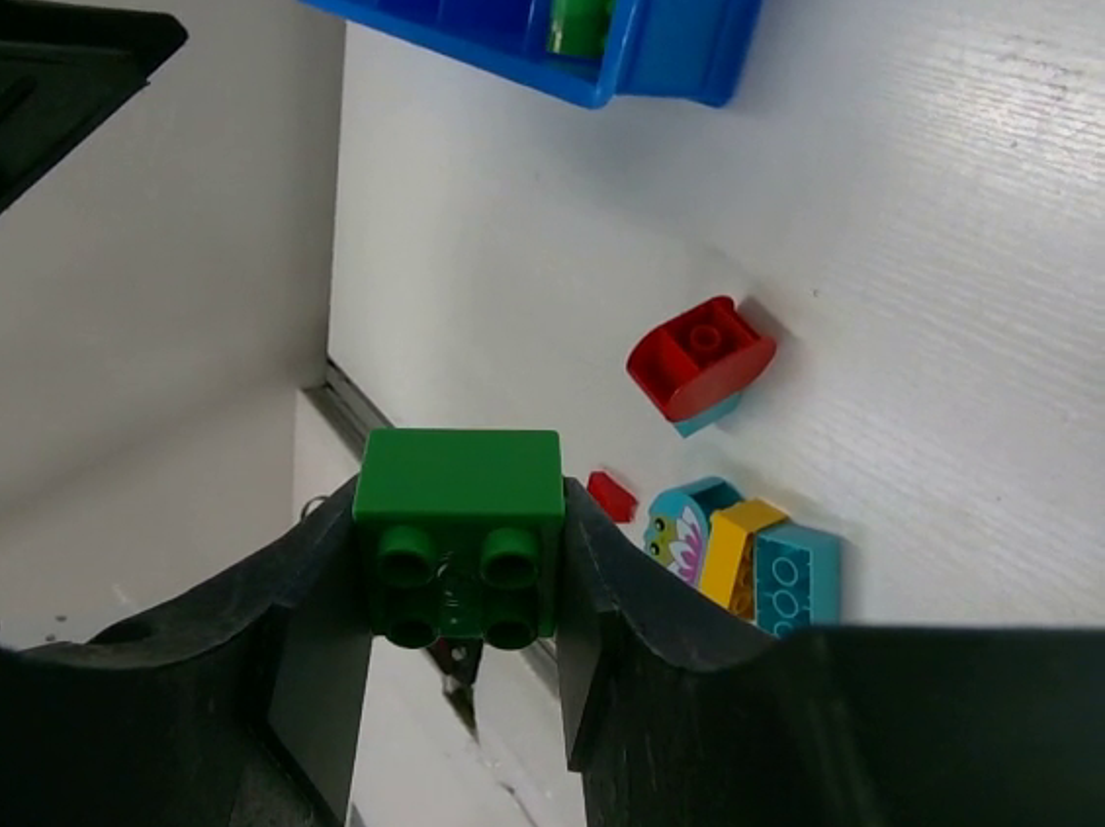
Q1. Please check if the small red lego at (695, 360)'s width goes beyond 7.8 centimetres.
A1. no

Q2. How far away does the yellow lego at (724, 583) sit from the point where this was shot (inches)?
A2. 14.6 inches

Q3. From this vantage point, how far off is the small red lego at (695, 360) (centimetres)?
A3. 35.1 centimetres

